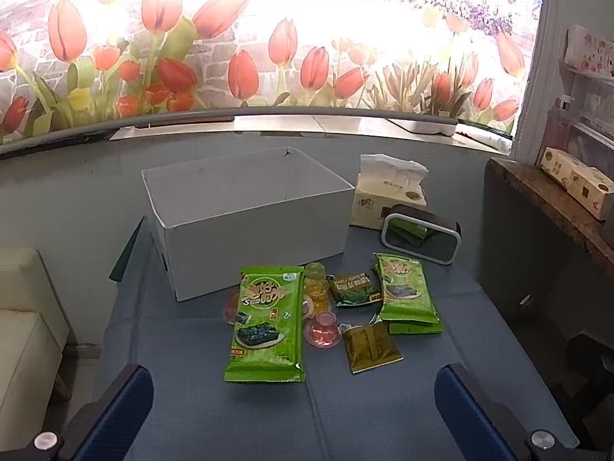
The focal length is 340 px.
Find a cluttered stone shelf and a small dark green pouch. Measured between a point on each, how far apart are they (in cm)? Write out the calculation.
Cluttered stone shelf: pixel (581, 215), depth ≈ 58.1 cm
Small dark green pouch: pixel (352, 288), depth ≈ 48.2 cm
Difference across the image ≈ 59.3 cm
Depth difference = 58.1 - 48.2 = 9.9 cm
Distance = √(difference across the image² + depth difference²) = √(59.3² + 9.9²) = 60.1 cm
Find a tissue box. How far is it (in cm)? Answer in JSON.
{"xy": [388, 199], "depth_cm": 59.8}
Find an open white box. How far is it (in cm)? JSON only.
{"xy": [246, 227], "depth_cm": 44.4}
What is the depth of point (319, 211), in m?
0.495
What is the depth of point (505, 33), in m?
0.600
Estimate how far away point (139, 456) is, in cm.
27.9
